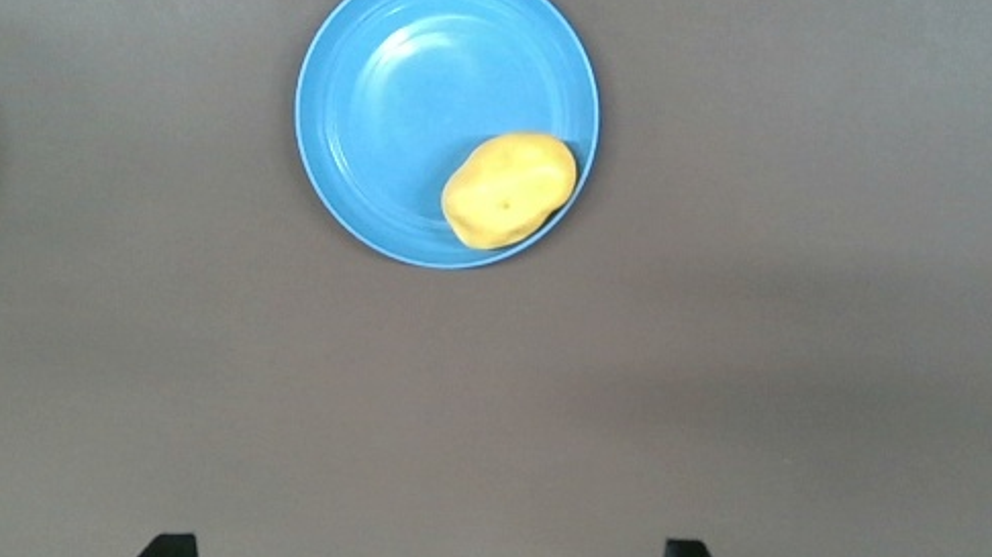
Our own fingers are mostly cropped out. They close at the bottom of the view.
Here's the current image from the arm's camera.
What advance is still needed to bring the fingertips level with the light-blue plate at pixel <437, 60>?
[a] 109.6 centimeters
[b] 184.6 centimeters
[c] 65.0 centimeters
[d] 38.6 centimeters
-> [d] 38.6 centimeters
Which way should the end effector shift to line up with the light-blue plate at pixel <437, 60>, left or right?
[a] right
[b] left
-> [b] left
